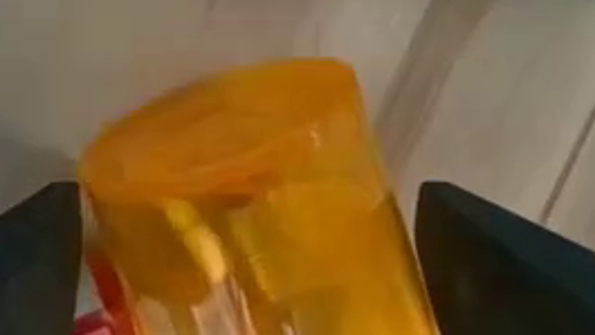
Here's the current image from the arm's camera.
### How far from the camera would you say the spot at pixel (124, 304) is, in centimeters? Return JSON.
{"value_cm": 10.1}

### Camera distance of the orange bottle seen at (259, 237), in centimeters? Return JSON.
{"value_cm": 9.5}

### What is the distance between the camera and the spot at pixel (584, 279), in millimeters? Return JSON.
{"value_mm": 80}

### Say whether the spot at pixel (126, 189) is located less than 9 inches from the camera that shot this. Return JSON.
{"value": true}

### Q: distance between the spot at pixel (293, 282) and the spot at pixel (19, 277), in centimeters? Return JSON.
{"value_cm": 3.6}

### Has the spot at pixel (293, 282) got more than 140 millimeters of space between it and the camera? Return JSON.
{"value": false}

